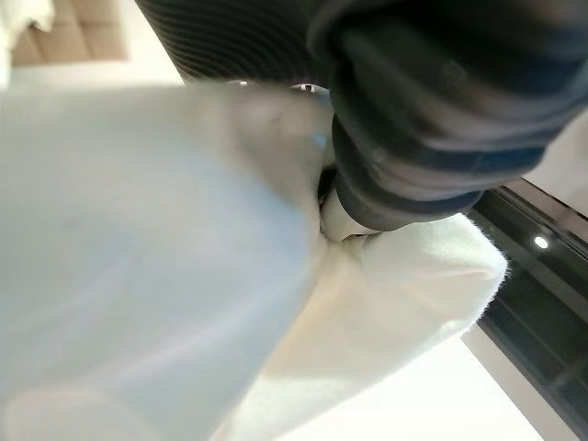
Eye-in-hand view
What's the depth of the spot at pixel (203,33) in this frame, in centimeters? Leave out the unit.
9.7
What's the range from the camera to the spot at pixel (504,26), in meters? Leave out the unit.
0.039
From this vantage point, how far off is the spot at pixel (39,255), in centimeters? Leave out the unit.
8.7
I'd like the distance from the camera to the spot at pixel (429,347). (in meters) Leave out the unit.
0.105
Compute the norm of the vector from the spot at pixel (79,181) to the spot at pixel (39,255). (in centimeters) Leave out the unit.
2.5
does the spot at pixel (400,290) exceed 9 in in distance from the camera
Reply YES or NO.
NO
